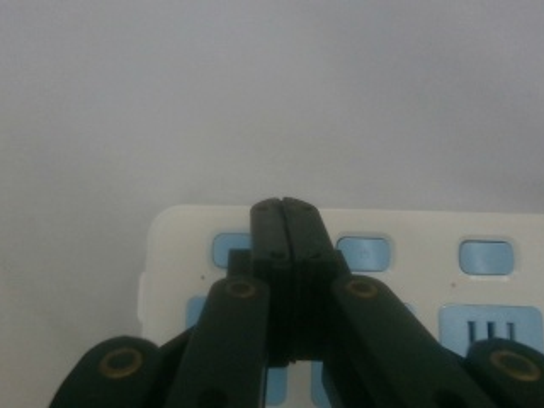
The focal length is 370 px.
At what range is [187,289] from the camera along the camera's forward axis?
124 millimetres

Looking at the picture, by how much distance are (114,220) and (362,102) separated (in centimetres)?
12.1

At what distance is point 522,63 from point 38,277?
0.234 metres

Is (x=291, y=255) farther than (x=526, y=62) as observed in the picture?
No

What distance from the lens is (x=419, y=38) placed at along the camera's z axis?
172 millimetres

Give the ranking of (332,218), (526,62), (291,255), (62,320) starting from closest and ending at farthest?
(291,255)
(332,218)
(62,320)
(526,62)

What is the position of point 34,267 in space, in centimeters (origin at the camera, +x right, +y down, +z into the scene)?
(-10.2, 2.8, 15.2)

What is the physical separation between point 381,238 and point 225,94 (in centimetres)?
9.2

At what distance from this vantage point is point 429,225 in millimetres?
131

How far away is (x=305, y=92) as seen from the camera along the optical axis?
0.166 m

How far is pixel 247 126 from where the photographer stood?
0.537ft

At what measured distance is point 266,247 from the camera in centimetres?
8.1

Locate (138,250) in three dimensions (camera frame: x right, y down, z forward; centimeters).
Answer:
(-5.7, 2.0, 15.5)

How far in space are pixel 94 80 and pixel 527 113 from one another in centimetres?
19.4

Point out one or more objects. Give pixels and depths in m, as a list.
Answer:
- blue socket (364, 252): 0.128 m

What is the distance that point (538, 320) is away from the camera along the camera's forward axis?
0.128m

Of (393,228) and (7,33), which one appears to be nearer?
(393,228)

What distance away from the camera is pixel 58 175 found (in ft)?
0.516
